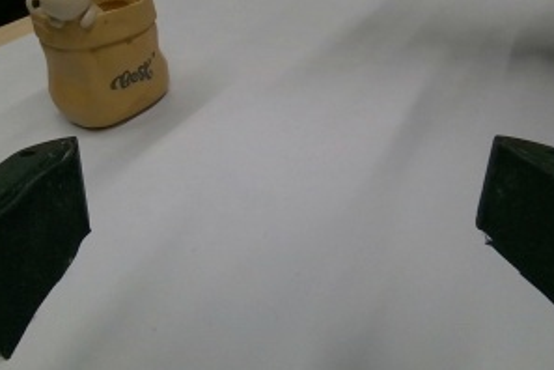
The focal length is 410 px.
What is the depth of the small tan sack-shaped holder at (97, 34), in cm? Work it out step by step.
True size ≈ 7.0 cm
Edges: (45, 52), (153, 24)
Size in the image = √((153 − 45)² + (52 − 24)²) = 112 px
Depth = focal length × true size ÷ size in the image = 410 × 7.0 ÷ 112 = 25.6 cm
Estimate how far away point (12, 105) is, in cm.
31.0
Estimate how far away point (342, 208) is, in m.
0.218
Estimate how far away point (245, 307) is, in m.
0.177
